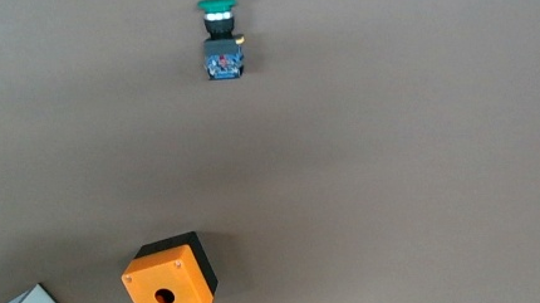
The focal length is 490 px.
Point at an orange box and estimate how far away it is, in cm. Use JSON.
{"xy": [171, 280], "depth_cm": 52.3}
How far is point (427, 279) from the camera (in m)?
0.59
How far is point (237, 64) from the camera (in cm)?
48.9
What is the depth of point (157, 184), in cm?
55.6
